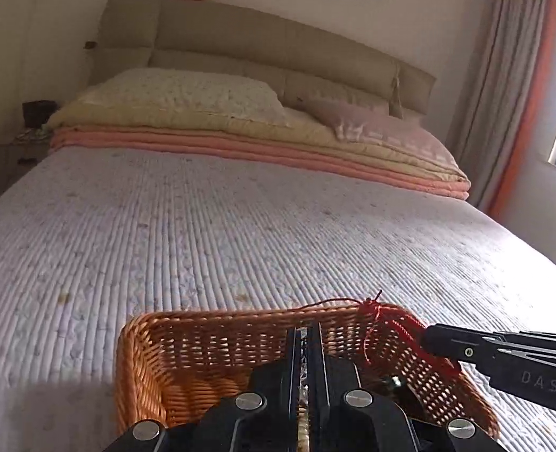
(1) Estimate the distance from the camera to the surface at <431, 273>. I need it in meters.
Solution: approximately 0.574 meters
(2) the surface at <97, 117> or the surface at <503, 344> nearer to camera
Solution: the surface at <503, 344>
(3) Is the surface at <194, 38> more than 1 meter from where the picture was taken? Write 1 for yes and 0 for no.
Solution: 1
